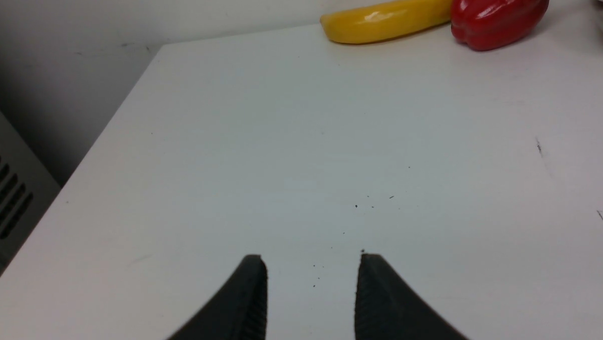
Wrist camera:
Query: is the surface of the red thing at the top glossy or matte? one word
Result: Glossy
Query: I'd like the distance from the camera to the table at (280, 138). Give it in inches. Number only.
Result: 15.3
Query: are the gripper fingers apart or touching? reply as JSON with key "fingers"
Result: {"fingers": "apart"}
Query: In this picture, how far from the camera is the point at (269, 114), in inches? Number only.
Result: 16.4
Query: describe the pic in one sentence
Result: A pale, mostly bare tabletop with a few dark marks on it, a yellow object and a shiny red one at the far edge, and two dark gripper fingers at the bottom.
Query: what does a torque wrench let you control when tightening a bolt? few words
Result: How much torque is applied
